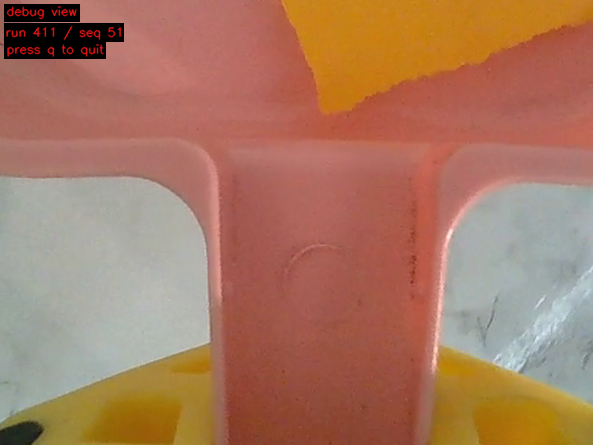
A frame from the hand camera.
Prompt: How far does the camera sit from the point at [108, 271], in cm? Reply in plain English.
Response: That's 19.4 centimetres.

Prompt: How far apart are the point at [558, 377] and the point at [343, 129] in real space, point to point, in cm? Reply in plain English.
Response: Around 16.1 centimetres, point to point.

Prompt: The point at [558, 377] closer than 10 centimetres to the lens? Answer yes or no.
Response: No

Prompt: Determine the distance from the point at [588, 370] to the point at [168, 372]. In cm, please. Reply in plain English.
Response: roughly 17.4 centimetres

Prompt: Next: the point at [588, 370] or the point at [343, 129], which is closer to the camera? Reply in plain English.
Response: The point at [343, 129], it seems.

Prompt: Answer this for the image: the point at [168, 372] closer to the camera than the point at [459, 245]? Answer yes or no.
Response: Yes

